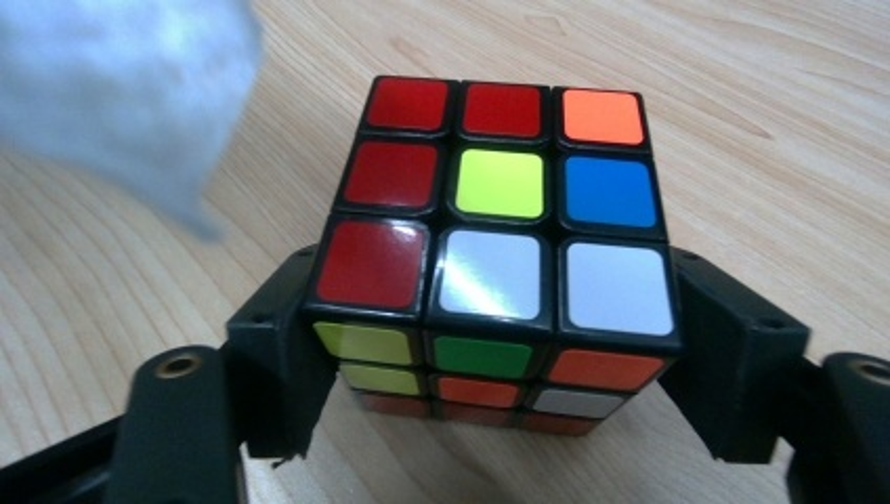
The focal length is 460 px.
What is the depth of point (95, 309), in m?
0.129
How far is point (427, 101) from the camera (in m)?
0.081
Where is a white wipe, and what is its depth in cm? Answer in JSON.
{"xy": [129, 72], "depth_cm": 19.0}
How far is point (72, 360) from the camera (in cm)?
12.1
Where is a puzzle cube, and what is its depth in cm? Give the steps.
Position in the image: (490, 309)
Endpoints: (322, 244), (670, 268)
Size in the image = sqrt((670 - 322)^2 + (268 - 244)^2) = 349 px
Real size ≈ 4.9 cm
Depth = focal length * real size / size in the image = 460 * 4.9 / 349 = 6.5 cm
